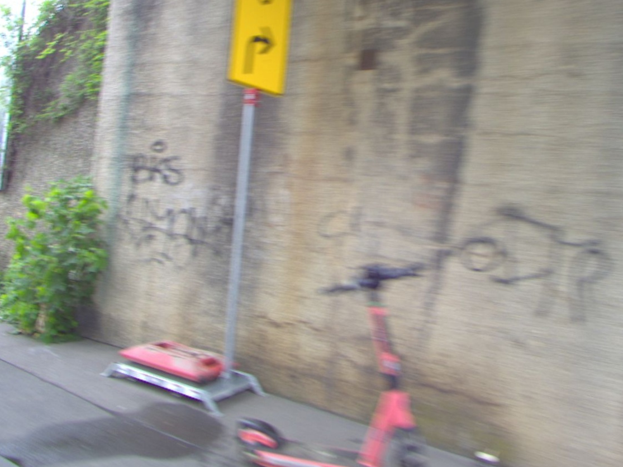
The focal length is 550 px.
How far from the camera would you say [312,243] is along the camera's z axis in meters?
4.23

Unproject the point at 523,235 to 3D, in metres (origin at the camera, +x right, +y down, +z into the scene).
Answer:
(1.33, 0.01, 3.37)

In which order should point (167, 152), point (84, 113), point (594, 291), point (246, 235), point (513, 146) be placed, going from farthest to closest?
point (84, 113) → point (167, 152) → point (246, 235) → point (513, 146) → point (594, 291)

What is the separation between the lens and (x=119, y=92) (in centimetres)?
554

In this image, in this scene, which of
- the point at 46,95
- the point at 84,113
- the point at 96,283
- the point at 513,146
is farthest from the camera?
the point at 46,95

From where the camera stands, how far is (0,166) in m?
7.67

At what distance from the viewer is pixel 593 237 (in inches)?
125

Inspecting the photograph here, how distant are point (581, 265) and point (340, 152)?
1856mm

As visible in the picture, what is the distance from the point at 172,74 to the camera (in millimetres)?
5163

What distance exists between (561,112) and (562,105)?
53 millimetres

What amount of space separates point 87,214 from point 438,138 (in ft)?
11.6

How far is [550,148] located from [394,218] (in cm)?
111

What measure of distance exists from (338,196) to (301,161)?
1.44ft

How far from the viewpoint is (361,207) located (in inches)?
158

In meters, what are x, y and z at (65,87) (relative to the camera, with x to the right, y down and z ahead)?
(-3.07, -1.76, 7.20)

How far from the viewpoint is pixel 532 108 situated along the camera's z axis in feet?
11.2

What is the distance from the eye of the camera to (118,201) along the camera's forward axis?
546 centimetres

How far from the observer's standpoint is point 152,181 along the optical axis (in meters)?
5.20

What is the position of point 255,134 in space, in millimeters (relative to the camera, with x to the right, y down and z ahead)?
(-447, -767, 4537)

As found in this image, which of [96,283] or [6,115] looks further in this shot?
[6,115]

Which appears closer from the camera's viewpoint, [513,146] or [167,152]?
[513,146]

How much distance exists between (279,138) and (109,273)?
2286 millimetres

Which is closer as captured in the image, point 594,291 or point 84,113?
point 594,291
